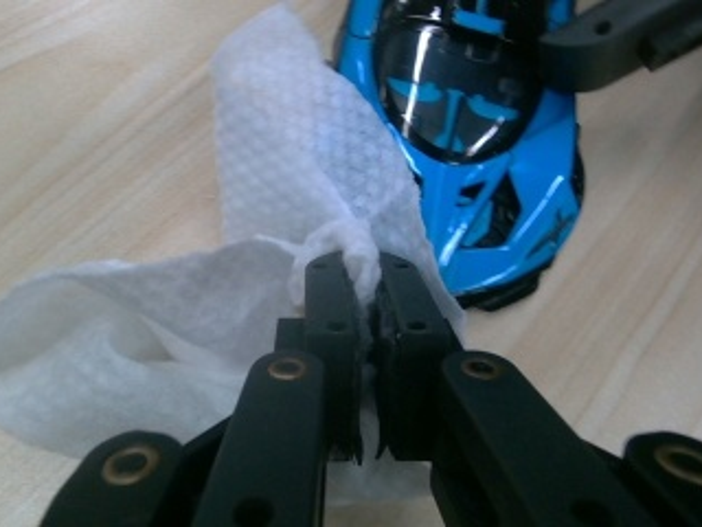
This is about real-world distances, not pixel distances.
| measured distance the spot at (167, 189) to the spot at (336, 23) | 79 mm |
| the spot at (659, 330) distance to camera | 134 mm |
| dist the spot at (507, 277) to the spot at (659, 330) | 54 mm |
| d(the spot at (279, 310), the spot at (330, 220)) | 20 mm |
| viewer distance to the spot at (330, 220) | 93 mm |
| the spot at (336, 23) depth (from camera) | 154 mm |
